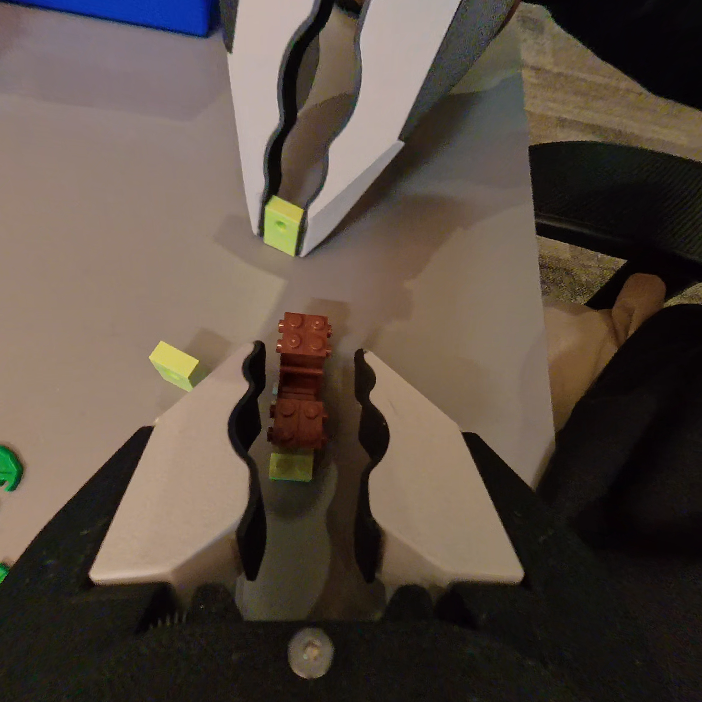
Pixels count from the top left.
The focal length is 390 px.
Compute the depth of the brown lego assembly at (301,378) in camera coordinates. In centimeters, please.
15.0
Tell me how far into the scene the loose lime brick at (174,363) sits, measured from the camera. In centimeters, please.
13.3
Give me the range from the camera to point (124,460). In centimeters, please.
7.8
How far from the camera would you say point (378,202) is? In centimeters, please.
21.4
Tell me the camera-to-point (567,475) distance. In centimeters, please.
16.6
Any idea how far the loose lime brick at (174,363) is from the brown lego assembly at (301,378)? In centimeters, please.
4.7
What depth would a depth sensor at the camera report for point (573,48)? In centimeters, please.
166.9
